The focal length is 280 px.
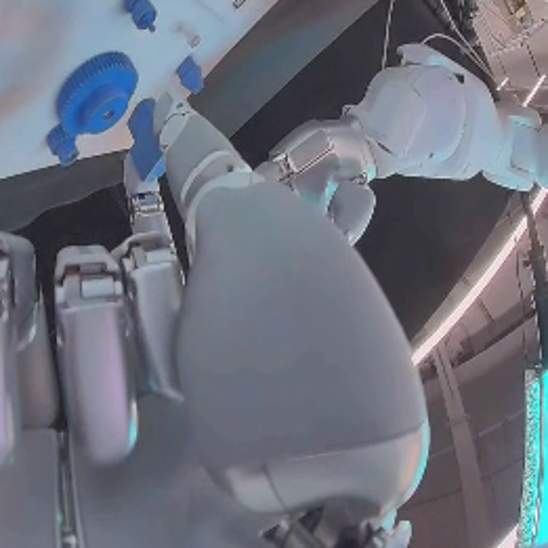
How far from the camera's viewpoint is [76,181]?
10.27 inches

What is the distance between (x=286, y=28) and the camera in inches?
12.26

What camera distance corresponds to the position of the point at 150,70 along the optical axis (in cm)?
18.7

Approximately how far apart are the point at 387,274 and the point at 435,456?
1.93 m

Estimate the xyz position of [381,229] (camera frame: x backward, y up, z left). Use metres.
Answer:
(-1.196, 0.139, -0.465)

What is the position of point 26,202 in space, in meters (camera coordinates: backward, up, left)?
(-0.201, 0.048, 0.238)

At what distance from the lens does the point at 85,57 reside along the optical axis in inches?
4.74

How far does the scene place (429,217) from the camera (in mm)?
1220

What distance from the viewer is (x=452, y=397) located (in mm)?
2331

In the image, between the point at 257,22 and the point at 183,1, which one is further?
the point at 257,22

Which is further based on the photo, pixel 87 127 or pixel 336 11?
pixel 336 11

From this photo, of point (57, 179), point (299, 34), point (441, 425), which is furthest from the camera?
point (441, 425)

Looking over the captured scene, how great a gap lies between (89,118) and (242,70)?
25.5 centimetres

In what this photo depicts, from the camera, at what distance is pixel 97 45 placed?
0.12m

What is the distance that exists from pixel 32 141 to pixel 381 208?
121.0 cm

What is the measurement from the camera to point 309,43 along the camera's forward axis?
17.34 inches

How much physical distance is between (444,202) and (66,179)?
142.7cm

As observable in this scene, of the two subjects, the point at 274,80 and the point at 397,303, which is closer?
the point at 274,80

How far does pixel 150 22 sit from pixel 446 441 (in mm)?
3044

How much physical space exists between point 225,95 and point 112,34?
0.28 m

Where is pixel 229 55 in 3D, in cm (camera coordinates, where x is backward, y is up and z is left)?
(-27.0, 19.1, 4.3)

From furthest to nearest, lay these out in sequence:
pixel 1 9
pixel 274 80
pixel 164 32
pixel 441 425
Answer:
pixel 441 425 > pixel 274 80 > pixel 164 32 > pixel 1 9

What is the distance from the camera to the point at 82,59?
121mm
